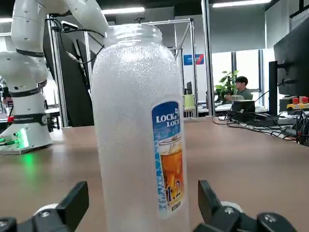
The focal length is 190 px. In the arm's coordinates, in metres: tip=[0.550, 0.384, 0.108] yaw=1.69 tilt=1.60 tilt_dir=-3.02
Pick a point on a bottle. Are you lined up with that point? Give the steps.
Bottle: pixel (140, 120)
Spot straight below the gripper: (144, 182)
Offset right in the picture ≈ -0.001 m
Offset up in the picture ≈ 0.002 m
Picture right, in the arm's axes = (cos(yaw), sin(yaw)) = (cos(1.69), sin(1.69)) = (-0.119, 0.993)
Picture up, in the arm's axes = (-sin(yaw), cos(yaw)) = (-0.993, -0.119)
Move = offset right * picture right + offset up * picture up = -0.001 * (-0.119, 0.993) + 0.002 * (-0.993, -0.119) = (-0.002, -0.001) m
Goal = tip + move = (0.550, 0.384) + (-0.002, -0.001) = (0.548, 0.383) m
Length of the move = sqrt((-0.002)^2 + (-0.001)^2) = 0.002 m
Lined up (within 0.02 m)? 0.002 < 0.02, so yes
